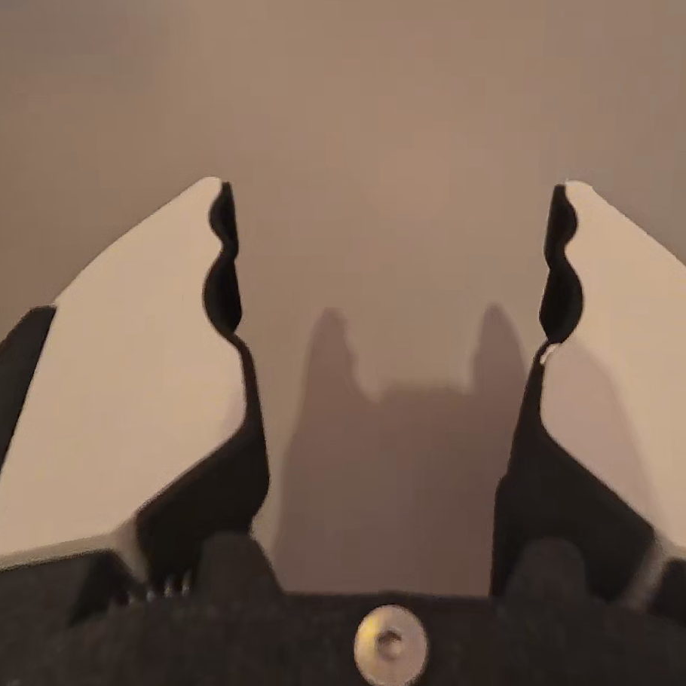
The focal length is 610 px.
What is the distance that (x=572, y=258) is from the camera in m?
0.097

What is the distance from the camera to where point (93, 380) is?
83mm

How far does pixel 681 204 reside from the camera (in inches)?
10.88

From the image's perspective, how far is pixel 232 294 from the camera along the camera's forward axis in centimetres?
10.4

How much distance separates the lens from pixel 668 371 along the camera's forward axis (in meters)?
0.079

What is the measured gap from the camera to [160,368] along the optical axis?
0.274 feet

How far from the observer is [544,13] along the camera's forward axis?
1.023ft
